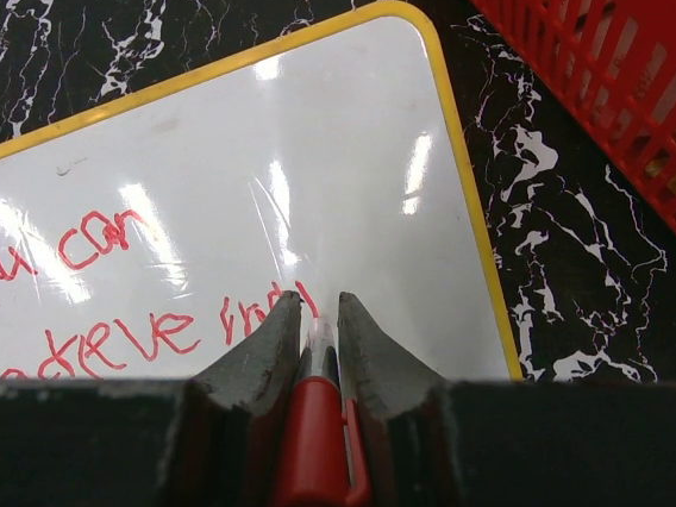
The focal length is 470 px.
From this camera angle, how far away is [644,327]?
261mm

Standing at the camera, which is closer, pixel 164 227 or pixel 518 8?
pixel 164 227

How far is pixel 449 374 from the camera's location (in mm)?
228

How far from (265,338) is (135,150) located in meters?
0.134

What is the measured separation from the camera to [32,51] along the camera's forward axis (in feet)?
1.515

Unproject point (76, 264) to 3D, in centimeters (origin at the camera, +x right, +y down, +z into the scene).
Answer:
(-12.2, 0.5, 21.4)

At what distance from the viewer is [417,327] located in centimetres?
22.1

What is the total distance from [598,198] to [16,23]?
23.06 inches

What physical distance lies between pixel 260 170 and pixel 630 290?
0.722ft

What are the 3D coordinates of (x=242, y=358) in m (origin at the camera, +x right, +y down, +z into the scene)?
(-0.019, 0.021, 0.092)

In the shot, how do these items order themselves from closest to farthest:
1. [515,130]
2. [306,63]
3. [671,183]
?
[306,63] < [671,183] < [515,130]

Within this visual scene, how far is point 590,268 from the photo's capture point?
27.7 centimetres

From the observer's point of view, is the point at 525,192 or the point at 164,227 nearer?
the point at 164,227

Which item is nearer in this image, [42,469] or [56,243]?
[42,469]

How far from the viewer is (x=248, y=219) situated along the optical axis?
0.677ft

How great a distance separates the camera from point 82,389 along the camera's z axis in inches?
1.35

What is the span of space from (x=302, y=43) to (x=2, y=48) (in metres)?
0.468

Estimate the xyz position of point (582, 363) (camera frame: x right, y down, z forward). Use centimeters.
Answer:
(13.6, 6.1, 26.2)

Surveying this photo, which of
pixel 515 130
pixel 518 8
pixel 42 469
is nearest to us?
pixel 42 469

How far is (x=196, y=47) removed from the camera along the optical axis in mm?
413

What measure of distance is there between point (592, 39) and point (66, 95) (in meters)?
0.435

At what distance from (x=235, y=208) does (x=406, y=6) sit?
108 millimetres

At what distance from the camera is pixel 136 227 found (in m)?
0.208
